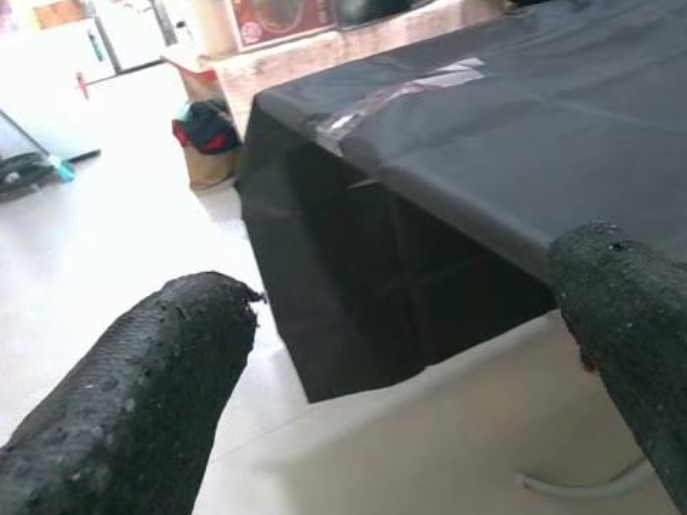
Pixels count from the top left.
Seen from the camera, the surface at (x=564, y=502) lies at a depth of 34 in.
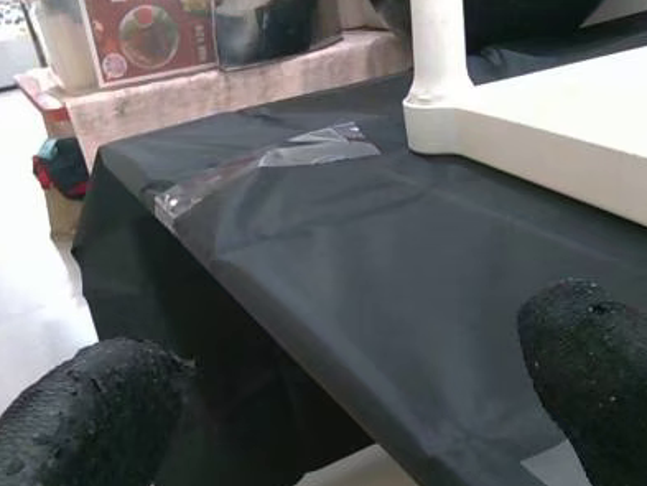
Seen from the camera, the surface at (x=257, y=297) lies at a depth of 13 in.
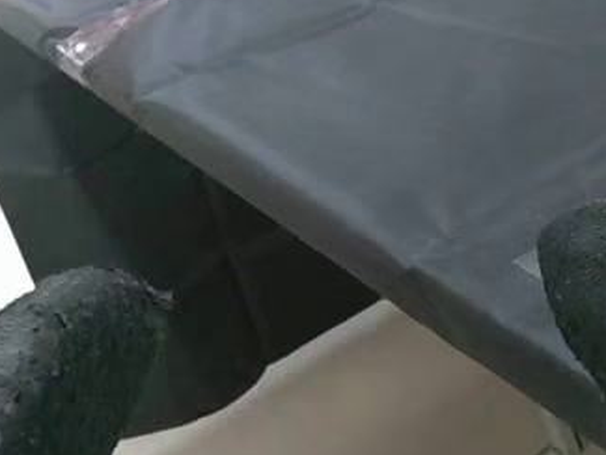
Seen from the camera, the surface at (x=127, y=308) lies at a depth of 4 in.
